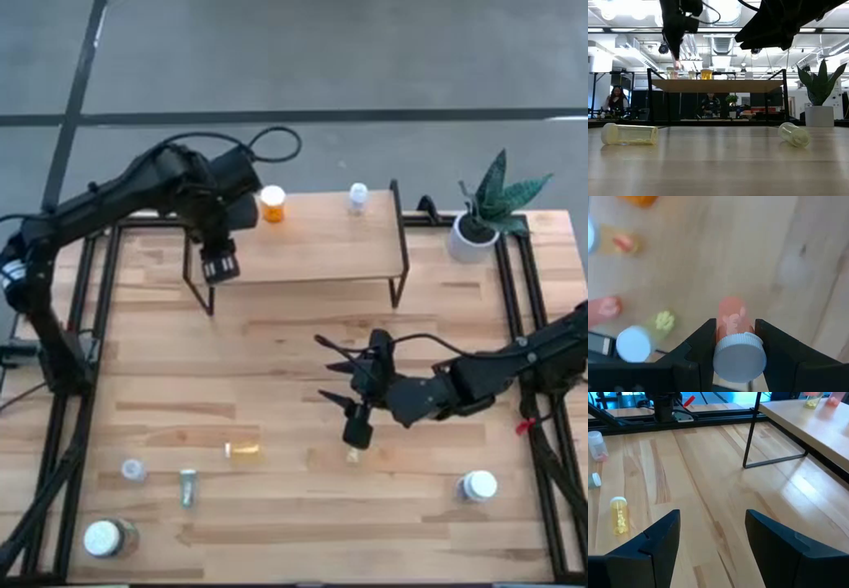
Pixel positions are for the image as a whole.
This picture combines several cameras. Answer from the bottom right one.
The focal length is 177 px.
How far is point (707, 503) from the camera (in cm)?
33.5
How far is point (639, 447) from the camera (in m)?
0.46
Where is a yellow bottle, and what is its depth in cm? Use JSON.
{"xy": [619, 514], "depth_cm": 29.6}
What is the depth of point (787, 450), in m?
0.50
